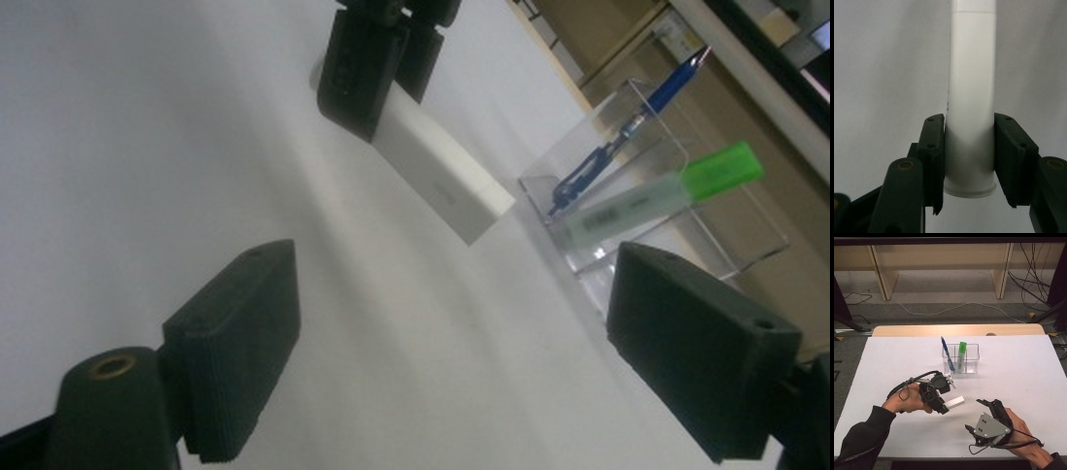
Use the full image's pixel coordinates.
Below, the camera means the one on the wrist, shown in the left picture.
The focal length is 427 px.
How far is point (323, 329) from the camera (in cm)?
17.8
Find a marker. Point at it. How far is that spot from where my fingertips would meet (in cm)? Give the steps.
Where the fingertips would meet: pixel (448, 260), depth ~ 11.2 cm
Marker: pixel (629, 207), depth ~ 26.3 cm
Ahead = object depth - fingertip depth = 26.3 - 11.2 = 15.1 cm
Right of the fingertips ~ 12.4 cm
Down from the fingertips ~ -2.3 cm
Distance = sqrt(ahead**2 + right**2 + down**2) = sqrt(15.1**2 + 12.4**2 + (-2.3)**2) = 19.7 cm
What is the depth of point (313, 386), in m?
0.163
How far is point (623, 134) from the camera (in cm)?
26.0
